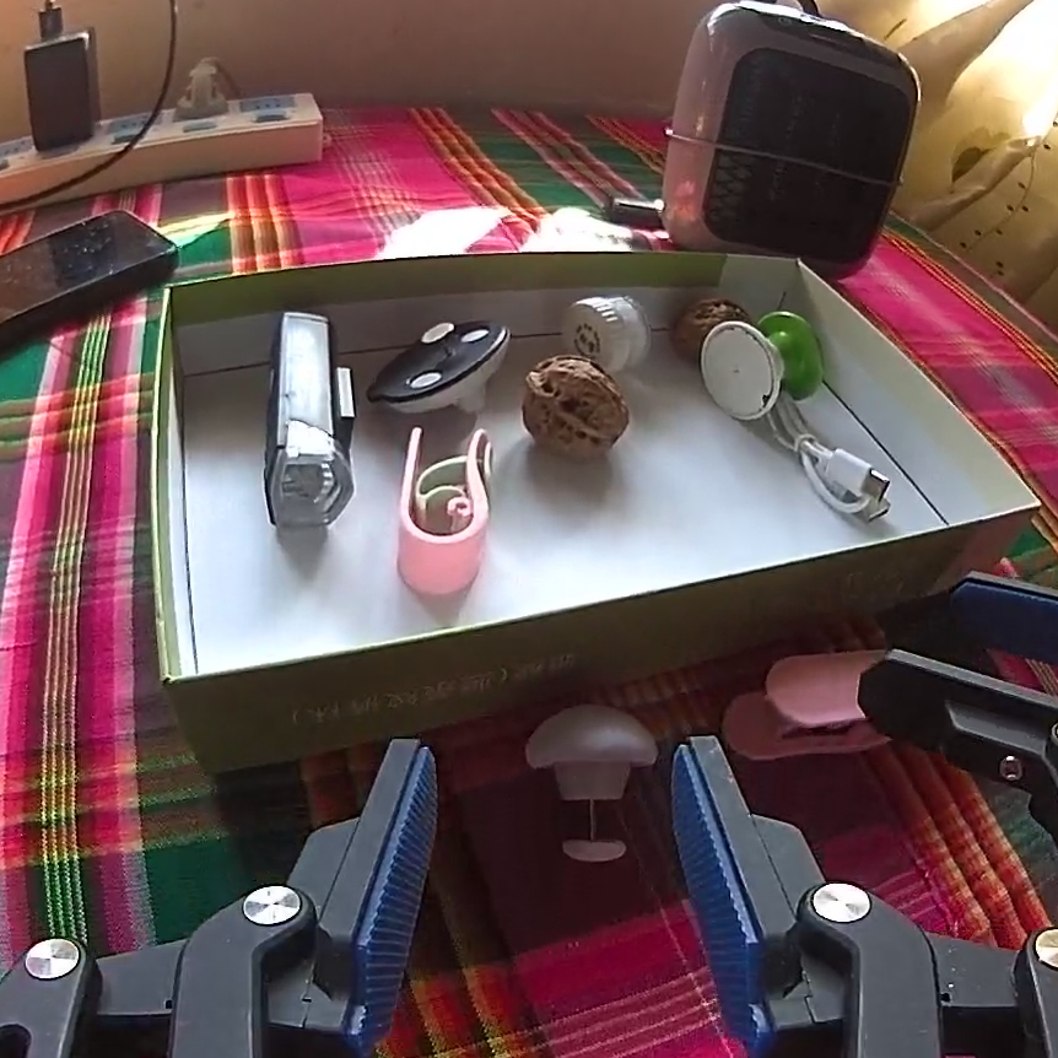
Prompt: With depth measured from the camera, does `depth(the small heater near (x=784, y=127)) > depth(the pink clip near (x=441, y=519))` hold?
Response: yes

Prompt: If the bike light near (x=306, y=421) is handed over to where the small heater near (x=784, y=127) sits, which way does it travel in the image, right or left?
Response: right

Prompt: Would it be accurate to say the white mushroom-shaped knob near (x=592, y=759) is farther from the camera than the black fob near (x=437, y=362)?
Response: no

Prompt: To drag the bike light near (x=306, y=421) toward the centre of the photo, which way should it be pulled, right or left?
Response: right

Prompt: When rendering a z-buffer whose values increase with distance from the camera, which has the smaller value, the white mushroom-shaped knob near (x=592, y=759) or the walnut near (x=573, y=403)?
Response: the white mushroom-shaped knob

Prompt: Is more or less of the small heater near (x=784, y=127) found on the photo's right half than on its left half?
Response: more

